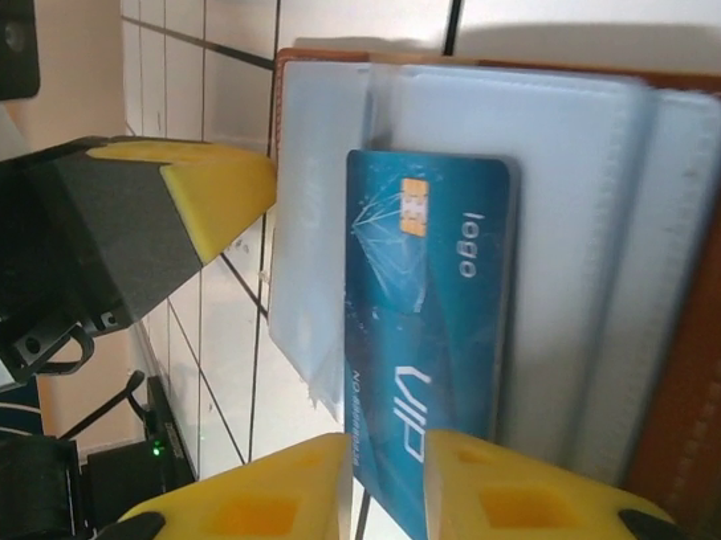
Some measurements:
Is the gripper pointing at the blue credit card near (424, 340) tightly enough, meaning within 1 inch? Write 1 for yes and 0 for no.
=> 1
